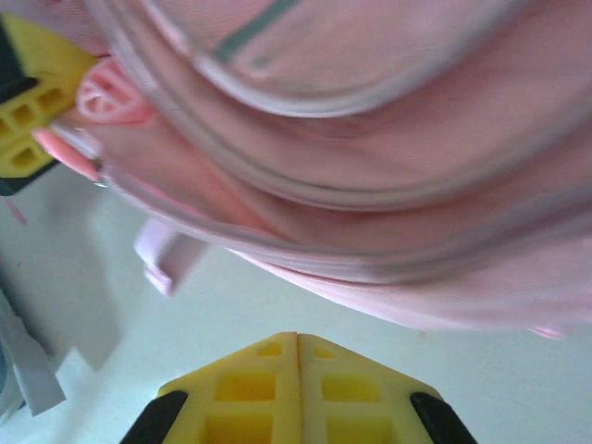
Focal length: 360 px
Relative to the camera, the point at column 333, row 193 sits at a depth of 0.132 metres.
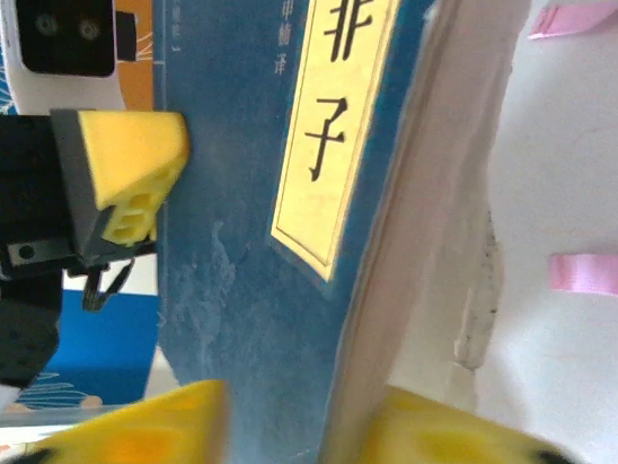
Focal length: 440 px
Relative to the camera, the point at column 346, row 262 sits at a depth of 0.070 metres.
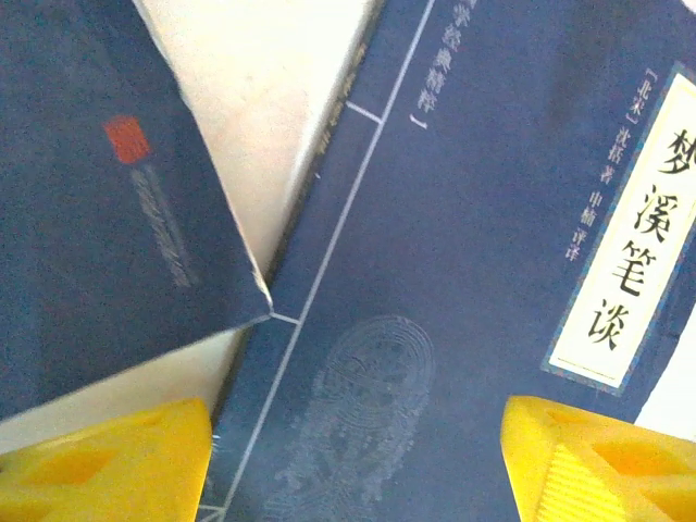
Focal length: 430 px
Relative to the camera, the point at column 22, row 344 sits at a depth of 0.073 metres.
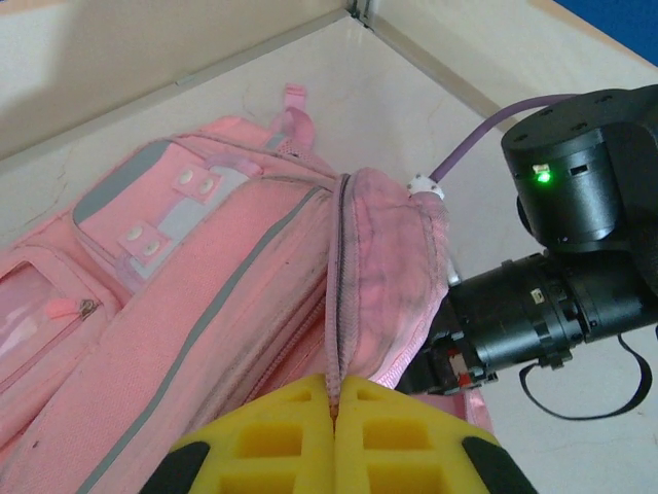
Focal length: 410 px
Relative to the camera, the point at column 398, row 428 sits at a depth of 0.071 metres.
